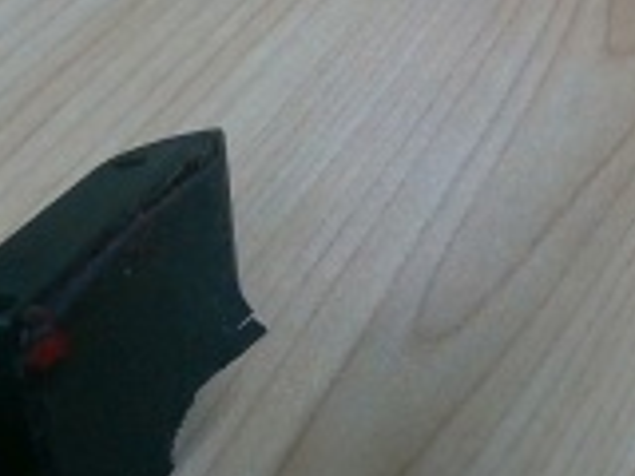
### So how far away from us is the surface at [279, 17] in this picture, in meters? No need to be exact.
The camera is separated from the surface at [279, 17] by 0.15 meters.

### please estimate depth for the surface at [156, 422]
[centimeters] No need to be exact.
The surface at [156, 422] has a depth from the camera of 9 centimeters.

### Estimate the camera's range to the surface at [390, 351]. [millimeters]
In this image, the depth of the surface at [390, 351] is roughly 119 millimeters.

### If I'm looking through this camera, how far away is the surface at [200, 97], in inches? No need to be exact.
The z-distance from the camera to the surface at [200, 97] is 6 inches.

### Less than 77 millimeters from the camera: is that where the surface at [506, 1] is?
nope

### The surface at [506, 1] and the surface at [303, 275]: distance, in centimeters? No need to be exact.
As the crow flies, the surface at [506, 1] to the surface at [303, 275] is 6 centimeters.

